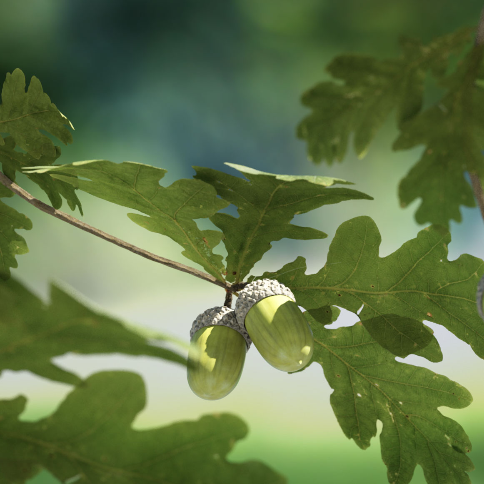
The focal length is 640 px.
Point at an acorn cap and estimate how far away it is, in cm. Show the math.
Location: (220, 320)
Endpoints: (196, 316), (245, 327)
Size in pixels = √((245 − 196)² + (327 − 316)²) = 50 px
Real size ≈ 1.5 cm
Depth = focal length × real size / size in pixels = 640 × 1.5 / 50 = 19.2 cm
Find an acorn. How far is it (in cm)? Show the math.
Location: (215, 353)
Endpoints: (210, 399), (223, 305)
Size in pixels = √((223 − 210)² + (399 − 305)²) = 95 px
Real size ≈ 2.8 cm
Depth = focal length × real size / size in pixels = 640 × 2.8 / 95 = 18.9 cm
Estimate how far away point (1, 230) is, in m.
0.24
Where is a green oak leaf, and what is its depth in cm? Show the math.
Location: (153, 203)
Endpoints: (26, 170), (221, 238)
Size in pixels = √((221 − 26)² + (238 − 170)²) = 207 px
Real size ≈ 6.2 cm
Depth = focal length × real size / size in pixels = 640 × 6.2 / 207 = 19.2 cm
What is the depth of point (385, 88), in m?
0.26
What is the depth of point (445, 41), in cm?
25.6
